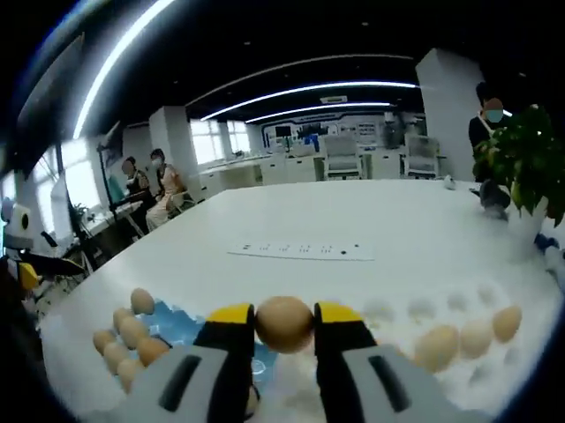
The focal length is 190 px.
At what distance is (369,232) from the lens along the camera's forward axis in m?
0.362

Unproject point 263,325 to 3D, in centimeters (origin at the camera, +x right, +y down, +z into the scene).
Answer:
(-1.3, 6.3, 9.5)

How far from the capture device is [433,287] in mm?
183

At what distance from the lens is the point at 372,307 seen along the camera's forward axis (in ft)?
0.623

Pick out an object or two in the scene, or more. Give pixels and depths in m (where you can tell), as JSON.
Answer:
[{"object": "blue egg tray", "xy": [181, 319], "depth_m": 0.180}, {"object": "white tray", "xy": [459, 352]}]

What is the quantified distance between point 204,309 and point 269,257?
0.155m

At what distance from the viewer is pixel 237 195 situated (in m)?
0.871

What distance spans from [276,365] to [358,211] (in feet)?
1.408

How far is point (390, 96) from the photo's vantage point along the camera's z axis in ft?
13.988

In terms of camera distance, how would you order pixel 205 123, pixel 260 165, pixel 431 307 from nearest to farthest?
pixel 431 307, pixel 260 165, pixel 205 123

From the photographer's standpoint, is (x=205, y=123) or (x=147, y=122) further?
(x=205, y=123)

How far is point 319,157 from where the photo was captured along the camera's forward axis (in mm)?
2362

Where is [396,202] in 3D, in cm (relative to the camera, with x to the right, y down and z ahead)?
(34.0, -4.8, 49.1)

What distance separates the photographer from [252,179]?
3589mm

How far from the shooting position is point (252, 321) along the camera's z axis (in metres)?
0.091

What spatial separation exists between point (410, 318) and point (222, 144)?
6.483m

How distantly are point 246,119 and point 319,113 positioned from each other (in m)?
2.543

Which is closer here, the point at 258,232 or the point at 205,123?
the point at 258,232
